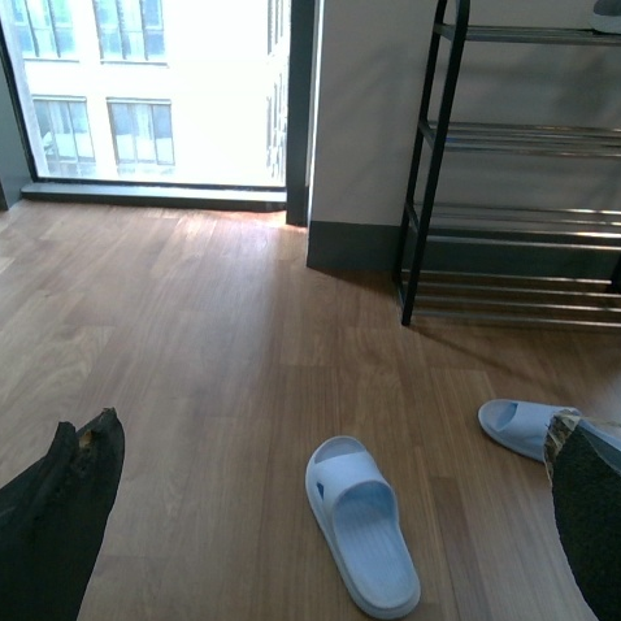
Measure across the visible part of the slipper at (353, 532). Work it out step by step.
Real size ≈ 9.3 cm
Edges: (328, 544), (397, 513)
Size in the image = sqrt((397 - 328)^2 + (544 - 513)^2) = 76 px
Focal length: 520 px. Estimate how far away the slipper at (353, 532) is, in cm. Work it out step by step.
Distance from the camera = focal length * real size / size in the image = 520 * 9.3 / 76 = 63.6 cm
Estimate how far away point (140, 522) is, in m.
0.662
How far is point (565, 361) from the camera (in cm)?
91.9
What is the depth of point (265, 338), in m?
0.993
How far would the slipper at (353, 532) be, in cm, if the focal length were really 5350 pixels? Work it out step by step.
Distance from the camera = focal length * real size / size in the image = 5350 * 9.3 / 76 = 654.7 cm
